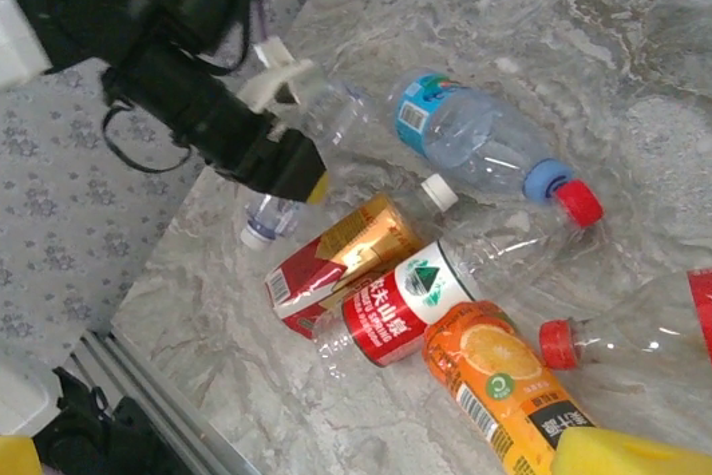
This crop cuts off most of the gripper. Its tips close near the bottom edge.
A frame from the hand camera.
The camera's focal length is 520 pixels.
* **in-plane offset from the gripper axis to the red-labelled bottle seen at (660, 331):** right 0.194 m and down 0.079 m
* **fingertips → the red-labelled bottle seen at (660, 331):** 0.263 m
